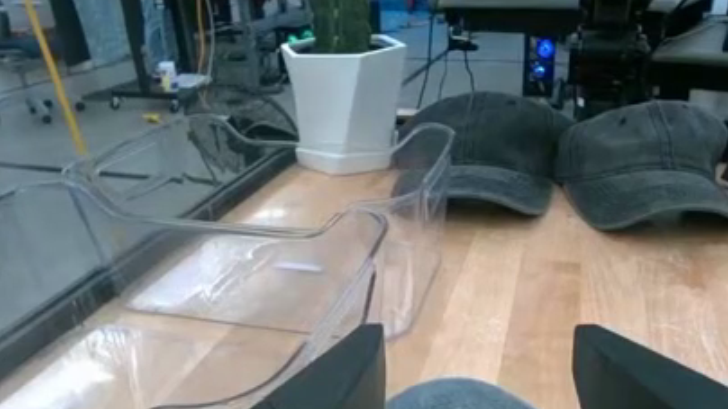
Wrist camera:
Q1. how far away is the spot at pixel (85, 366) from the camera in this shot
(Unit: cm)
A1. 40 centimetres.

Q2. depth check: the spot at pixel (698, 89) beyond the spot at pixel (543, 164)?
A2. Yes.

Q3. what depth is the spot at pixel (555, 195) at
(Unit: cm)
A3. 60 centimetres.

